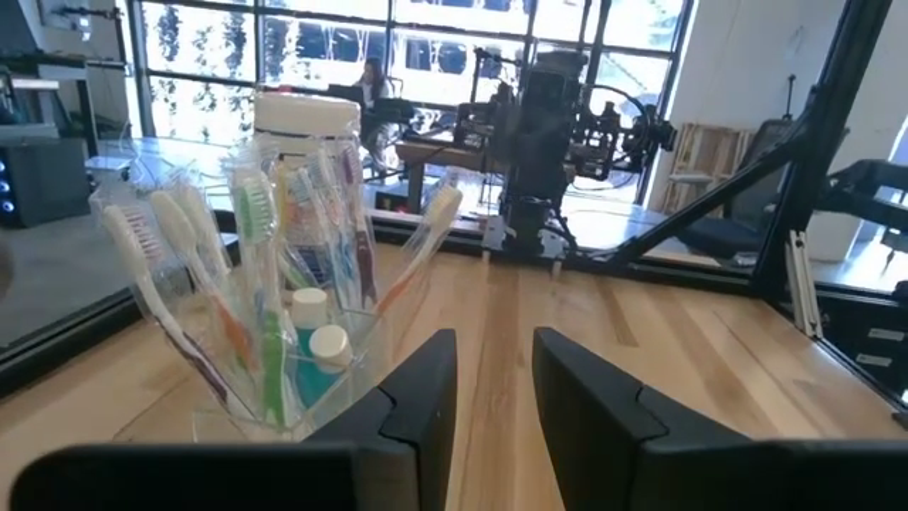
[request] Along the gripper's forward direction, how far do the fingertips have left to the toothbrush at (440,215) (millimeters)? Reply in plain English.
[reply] The toothbrush at (440,215) lies ahead of the gripper tips, along the gripper axis, by 202 mm.
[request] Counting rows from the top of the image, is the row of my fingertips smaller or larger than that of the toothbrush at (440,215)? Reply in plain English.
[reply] The row number is larger for the fingertips.
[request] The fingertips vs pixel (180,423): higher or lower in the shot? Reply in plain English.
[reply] In the shot, the fingertips appear higher than pixel (180,423).
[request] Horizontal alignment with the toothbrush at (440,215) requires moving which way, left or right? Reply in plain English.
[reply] To center on the toothbrush at (440,215), the arm must translate left.
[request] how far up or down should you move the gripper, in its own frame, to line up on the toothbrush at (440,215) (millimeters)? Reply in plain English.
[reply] The up/down offset of the toothbrush at (440,215) from the tool axis, in the gripper's frame, is 21 mm down.
